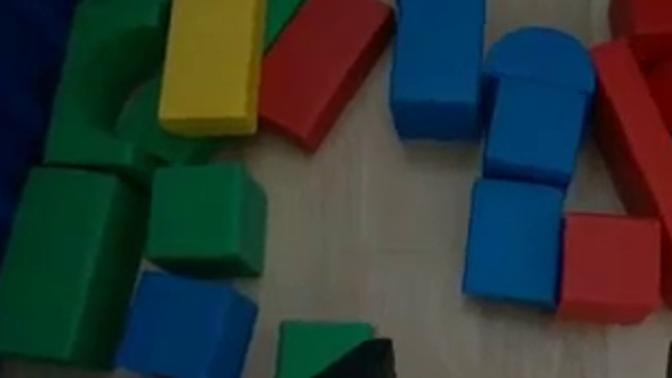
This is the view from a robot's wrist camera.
The spot at 653,196 is at a depth of 21.3 cm.
The image puts the spot at 460,80 at a depth of 23.7 cm.
Comparing the spot at 227,157 and the spot at 29,269, the smaller distance from the camera belongs to the spot at 29,269.
The spot at 258,102 lies at roughly 26.0 cm from the camera.
